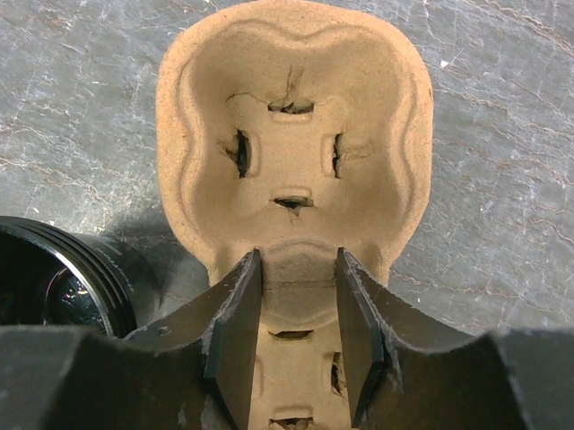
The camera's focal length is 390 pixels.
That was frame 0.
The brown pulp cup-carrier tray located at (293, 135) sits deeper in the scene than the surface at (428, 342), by 11.7 cm.
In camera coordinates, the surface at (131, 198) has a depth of 22.2 cm.
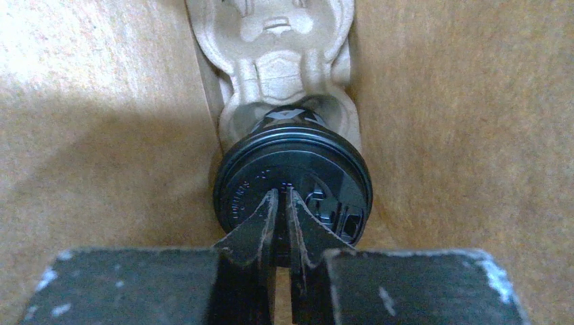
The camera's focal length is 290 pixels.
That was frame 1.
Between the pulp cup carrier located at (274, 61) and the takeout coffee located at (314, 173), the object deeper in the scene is the pulp cup carrier.
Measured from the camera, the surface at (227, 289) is 3.4 cm away.
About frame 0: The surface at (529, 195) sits 24.5 cm from the camera.
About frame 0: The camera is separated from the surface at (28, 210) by 21.7 cm.
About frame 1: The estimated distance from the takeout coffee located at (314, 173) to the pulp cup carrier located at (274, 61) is 13.4 cm.
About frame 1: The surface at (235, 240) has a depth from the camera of 8.5 cm.
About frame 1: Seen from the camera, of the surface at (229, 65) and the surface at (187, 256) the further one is the surface at (229, 65).
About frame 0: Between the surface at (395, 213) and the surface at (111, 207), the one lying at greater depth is the surface at (111, 207).
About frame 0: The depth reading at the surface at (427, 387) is 5.0 cm.
